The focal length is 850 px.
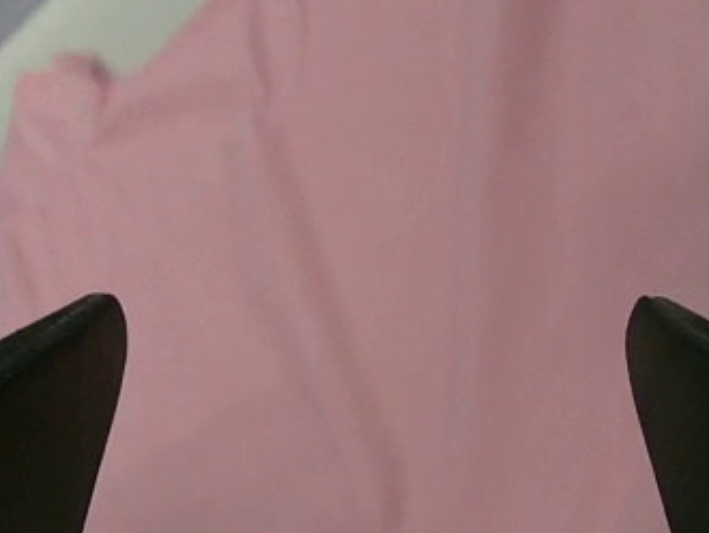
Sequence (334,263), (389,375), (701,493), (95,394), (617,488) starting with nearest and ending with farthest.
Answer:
(701,493), (95,394), (617,488), (389,375), (334,263)

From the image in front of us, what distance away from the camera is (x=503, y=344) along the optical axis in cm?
35.6

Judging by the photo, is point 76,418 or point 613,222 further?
point 613,222

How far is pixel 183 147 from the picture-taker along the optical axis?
52.6 cm

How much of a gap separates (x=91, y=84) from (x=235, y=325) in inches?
9.93

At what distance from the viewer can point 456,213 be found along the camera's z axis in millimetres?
385

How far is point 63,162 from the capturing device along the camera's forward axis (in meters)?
0.618

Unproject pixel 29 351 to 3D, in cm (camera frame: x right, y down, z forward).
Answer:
(-4.4, 1.1, 11.5)

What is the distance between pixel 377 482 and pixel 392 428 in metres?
0.025

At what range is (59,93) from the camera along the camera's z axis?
64.0 cm

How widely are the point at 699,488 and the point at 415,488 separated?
26.6 centimetres

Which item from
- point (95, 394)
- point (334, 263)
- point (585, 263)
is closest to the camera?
point (95, 394)

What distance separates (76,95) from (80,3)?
0.092 metres

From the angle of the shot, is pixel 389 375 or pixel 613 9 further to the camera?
pixel 389 375

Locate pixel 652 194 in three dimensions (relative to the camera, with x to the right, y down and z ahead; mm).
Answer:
(116, -28, 326)

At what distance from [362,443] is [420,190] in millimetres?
120

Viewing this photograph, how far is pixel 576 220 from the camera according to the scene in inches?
13.58

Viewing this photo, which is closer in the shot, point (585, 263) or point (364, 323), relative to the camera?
point (585, 263)

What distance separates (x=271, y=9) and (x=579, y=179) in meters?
0.240

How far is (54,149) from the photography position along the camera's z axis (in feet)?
2.063

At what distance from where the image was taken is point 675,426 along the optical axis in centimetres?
12.4

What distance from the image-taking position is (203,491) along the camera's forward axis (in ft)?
1.499

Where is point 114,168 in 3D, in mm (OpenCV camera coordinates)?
(-162, -67, 573)
